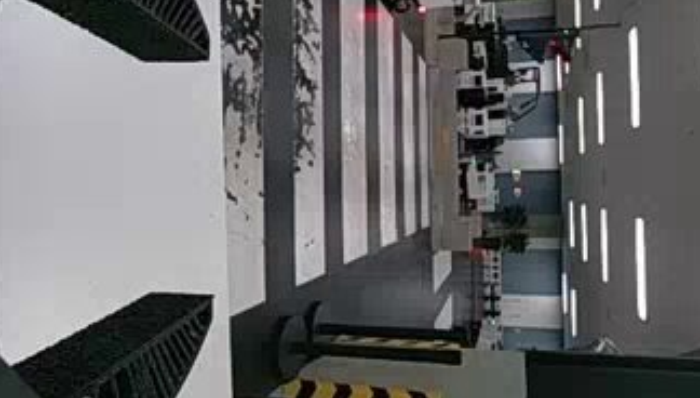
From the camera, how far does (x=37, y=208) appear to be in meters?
0.421

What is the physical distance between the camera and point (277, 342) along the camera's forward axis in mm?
2393

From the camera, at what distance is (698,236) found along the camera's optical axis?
3858 mm

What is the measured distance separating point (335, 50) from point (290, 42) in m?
0.684

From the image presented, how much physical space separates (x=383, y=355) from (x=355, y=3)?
2598 millimetres

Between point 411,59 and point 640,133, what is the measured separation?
2959 mm

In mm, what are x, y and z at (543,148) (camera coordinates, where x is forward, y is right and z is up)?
(13624, 5794, 1524)

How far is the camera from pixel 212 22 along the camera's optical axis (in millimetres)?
647

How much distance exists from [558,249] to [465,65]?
8.987 m

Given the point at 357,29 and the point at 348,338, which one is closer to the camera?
the point at 348,338

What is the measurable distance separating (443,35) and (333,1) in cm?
389.4

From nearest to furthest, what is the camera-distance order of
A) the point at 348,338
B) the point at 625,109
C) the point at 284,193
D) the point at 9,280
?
the point at 9,280 < the point at 284,193 < the point at 348,338 < the point at 625,109

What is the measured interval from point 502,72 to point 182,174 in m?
9.997

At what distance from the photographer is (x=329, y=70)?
3.067m

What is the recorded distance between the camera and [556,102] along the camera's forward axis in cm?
1336.9

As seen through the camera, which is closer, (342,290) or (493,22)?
(342,290)

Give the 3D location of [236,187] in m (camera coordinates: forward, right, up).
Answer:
(2.057, -0.484, 0.054)

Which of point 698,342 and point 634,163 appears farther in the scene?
point 634,163

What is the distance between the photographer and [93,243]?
0.474 metres

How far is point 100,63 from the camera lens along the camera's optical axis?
1.568 ft

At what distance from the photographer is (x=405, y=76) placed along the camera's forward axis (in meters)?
5.149

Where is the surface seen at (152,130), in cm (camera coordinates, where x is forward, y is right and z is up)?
(54.6, -22.4, 7.8)

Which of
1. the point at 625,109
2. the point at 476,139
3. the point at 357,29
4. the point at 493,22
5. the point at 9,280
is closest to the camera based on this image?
the point at 9,280
